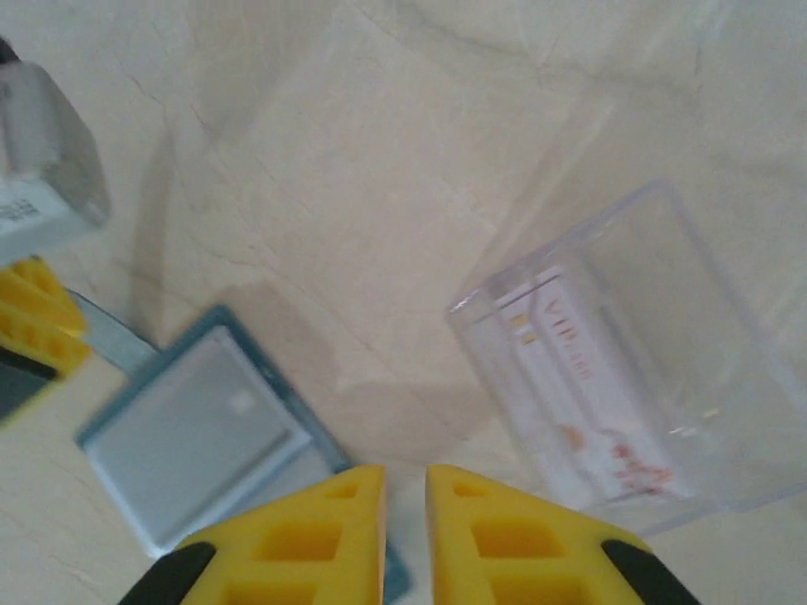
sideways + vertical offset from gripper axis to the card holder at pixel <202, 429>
Left: 93 mm, down: 81 mm.
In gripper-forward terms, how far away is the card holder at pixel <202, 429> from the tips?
Approx. 112 mm.
